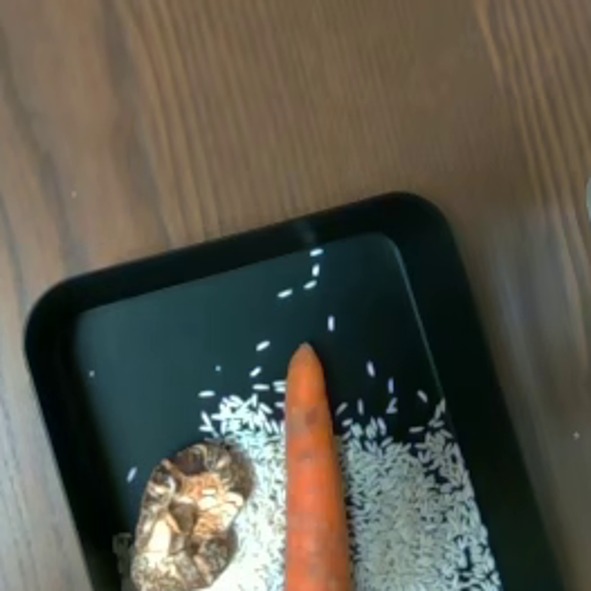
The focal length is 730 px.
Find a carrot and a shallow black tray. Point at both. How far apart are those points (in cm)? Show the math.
Carrot: at (315, 524), depth: about 31.0 cm
Shallow black tray: at (147, 329), depth: about 32.4 cm
Offset across the image: about 11.1 cm
Depth offset = 32.4 - 31.0 = 1.4 cm
Distance = sqrt(offset across the image^2 + depth offset^2) = sqrt(11.1^2 + 1.4^2) = 11.2 cm
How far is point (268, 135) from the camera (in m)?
0.35
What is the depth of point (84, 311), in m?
0.32
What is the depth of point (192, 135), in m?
0.34
